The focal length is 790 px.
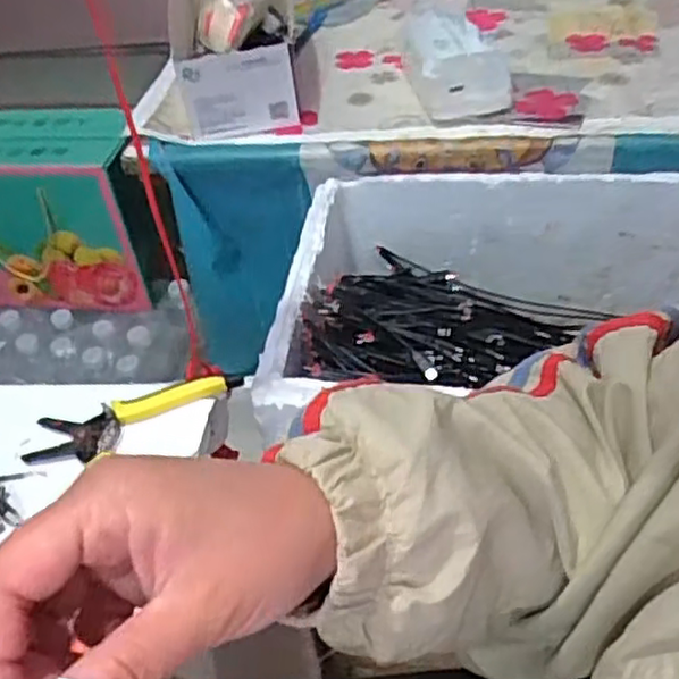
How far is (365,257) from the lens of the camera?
2.999ft

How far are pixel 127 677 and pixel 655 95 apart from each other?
828 millimetres

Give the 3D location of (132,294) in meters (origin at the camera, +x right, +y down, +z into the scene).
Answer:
(-0.297, -0.063, 1.145)

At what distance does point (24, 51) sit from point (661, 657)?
1116mm

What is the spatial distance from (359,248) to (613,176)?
10.88 inches

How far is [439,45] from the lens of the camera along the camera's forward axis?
819 mm

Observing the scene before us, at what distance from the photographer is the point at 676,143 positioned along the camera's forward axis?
31.84 inches

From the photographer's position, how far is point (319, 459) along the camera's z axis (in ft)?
0.905

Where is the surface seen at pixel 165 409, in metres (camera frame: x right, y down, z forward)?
(-0.136, 0.055, 0.613)

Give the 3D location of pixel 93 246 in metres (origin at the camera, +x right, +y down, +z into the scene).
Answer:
(-0.338, -0.126, 1.102)

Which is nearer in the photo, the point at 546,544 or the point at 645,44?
the point at 546,544

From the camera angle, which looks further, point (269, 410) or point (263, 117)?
point (263, 117)

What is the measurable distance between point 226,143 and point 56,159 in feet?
0.934

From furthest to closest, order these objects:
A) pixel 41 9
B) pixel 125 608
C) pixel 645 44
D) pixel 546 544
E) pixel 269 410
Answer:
pixel 41 9
pixel 645 44
pixel 269 410
pixel 546 544
pixel 125 608

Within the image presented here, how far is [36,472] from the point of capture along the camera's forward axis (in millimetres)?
582

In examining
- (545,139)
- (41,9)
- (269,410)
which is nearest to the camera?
(269,410)

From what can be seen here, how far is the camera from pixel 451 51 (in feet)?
2.696

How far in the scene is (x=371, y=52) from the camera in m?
1.015

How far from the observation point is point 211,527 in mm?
244

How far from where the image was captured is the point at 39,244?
1.117 meters

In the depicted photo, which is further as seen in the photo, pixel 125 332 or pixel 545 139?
pixel 125 332

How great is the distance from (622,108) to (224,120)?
421 millimetres

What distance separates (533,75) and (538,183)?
143mm
